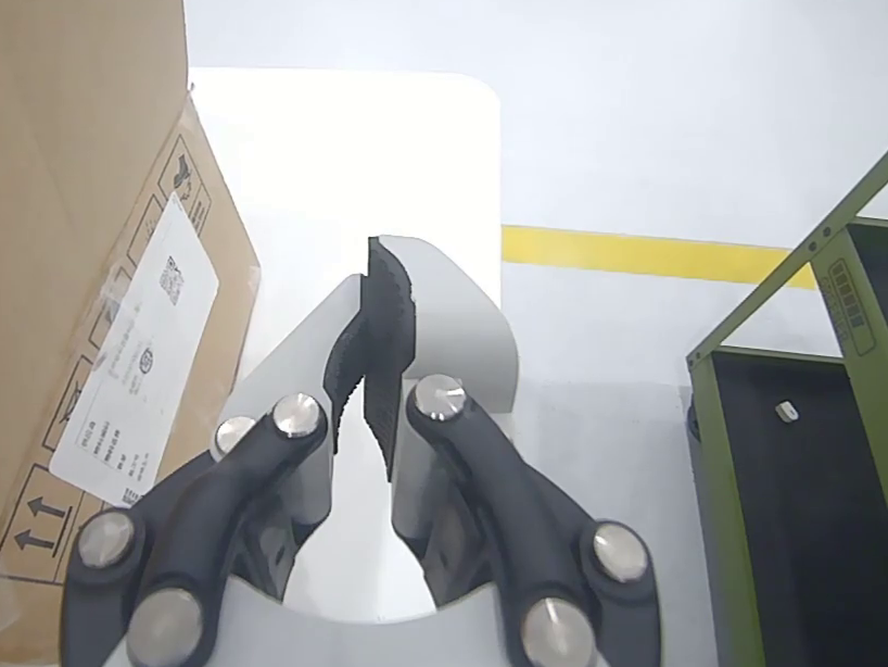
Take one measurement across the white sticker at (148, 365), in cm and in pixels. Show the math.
Real size ≈ 12.7 cm
Endpoints: (92, 494), (201, 244)
Apparent size = √((201 − 92)² + (494 − 244)²) = 273 px
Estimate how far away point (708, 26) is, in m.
1.537
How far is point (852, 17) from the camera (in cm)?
153.7
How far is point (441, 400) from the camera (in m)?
0.087
